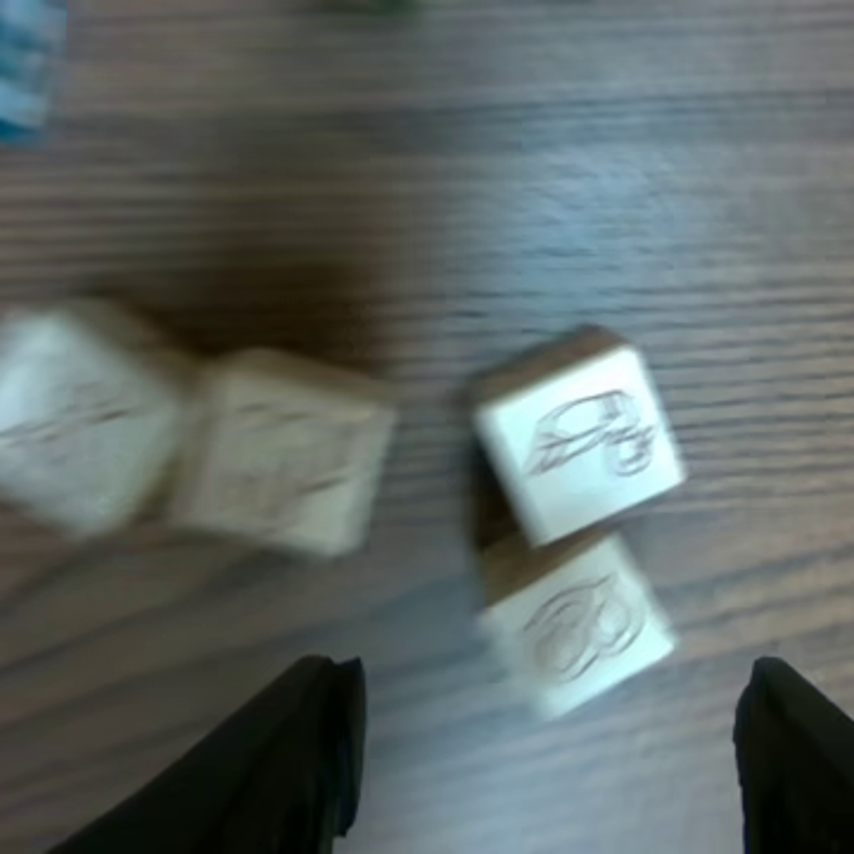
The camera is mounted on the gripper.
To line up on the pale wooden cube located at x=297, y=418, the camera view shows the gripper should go up.
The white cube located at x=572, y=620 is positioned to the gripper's right.
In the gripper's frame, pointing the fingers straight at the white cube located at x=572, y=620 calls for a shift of 1.0 centimetres right and 2.8 centimetres down.
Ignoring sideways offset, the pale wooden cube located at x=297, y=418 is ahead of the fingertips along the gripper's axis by 5.3 centimetres.
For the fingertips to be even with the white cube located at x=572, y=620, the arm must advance 4.8 centimetres.
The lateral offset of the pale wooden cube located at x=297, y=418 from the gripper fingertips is 3.9 centimetres left.
